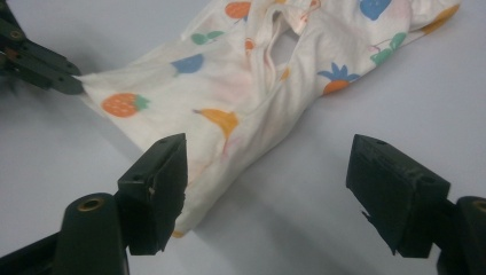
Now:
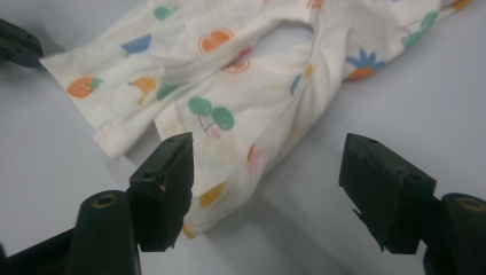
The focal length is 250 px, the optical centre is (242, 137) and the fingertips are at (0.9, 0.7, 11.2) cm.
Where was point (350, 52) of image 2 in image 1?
[323, 65]
